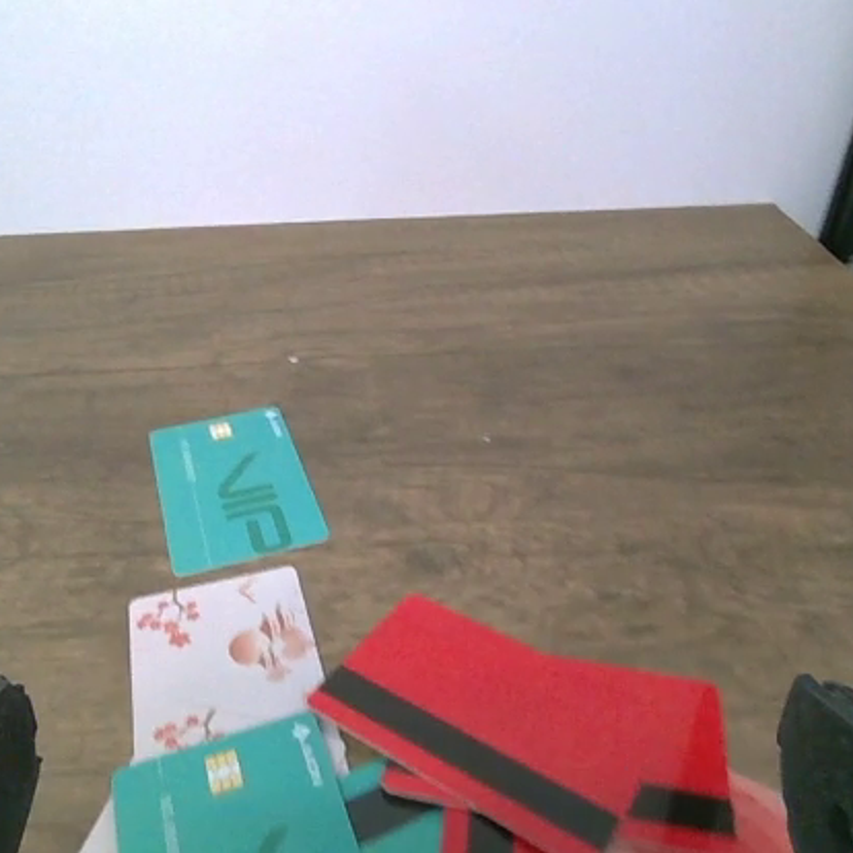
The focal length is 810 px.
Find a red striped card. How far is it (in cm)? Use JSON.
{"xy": [532, 730], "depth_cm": 21.4}
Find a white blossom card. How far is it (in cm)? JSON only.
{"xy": [225, 658], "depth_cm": 23.8}
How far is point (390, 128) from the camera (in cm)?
47.6
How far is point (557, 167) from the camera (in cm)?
49.6
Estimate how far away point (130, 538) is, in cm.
28.1
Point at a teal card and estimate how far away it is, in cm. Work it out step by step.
Location: (235, 485)
Edge pixels: (162, 505), (305, 473)
Size in the image = sqrt((305 - 162)^2 + (505 - 473)^2) = 147 px
Actual size ≈ 5.4 cm
Depth = focal length * actual size / size in the image = 810 * 5.4 / 147 = 29.8 cm
